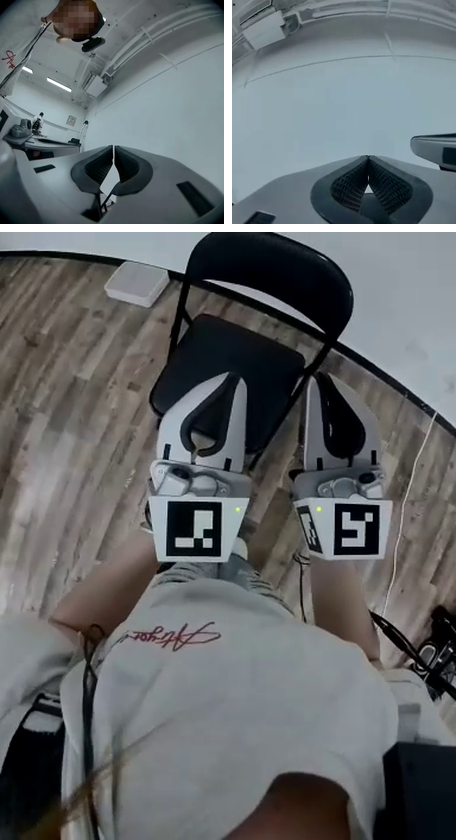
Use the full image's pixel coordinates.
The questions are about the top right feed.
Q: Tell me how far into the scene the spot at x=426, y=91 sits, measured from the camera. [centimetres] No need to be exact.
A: 96 centimetres
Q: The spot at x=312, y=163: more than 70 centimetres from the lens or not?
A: yes
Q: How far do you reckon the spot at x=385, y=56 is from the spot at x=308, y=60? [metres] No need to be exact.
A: 1.12 metres
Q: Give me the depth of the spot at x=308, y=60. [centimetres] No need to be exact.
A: 142 centimetres
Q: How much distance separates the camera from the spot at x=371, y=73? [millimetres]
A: 1157 millimetres
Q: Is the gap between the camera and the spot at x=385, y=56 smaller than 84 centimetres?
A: no
